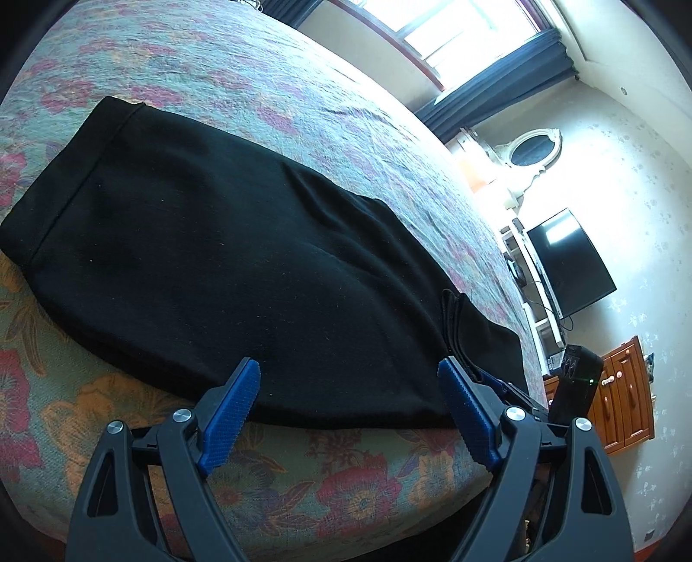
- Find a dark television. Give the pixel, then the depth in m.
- column 571, row 264, 1.4 metres
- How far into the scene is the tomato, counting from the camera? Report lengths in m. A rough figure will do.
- not in this picture
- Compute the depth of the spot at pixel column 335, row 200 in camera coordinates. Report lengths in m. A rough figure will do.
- approx. 0.2 metres
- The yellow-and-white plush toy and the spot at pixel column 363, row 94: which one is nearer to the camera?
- yellow-and-white plush toy not visible
